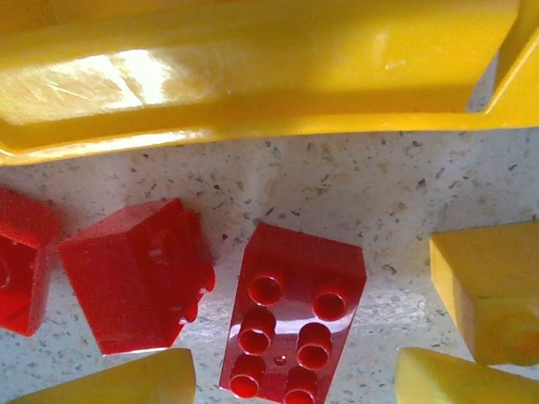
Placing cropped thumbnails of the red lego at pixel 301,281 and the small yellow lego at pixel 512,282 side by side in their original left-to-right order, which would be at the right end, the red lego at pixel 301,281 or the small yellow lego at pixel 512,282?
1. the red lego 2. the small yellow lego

2

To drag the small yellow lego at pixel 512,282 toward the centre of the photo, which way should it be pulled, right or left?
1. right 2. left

2

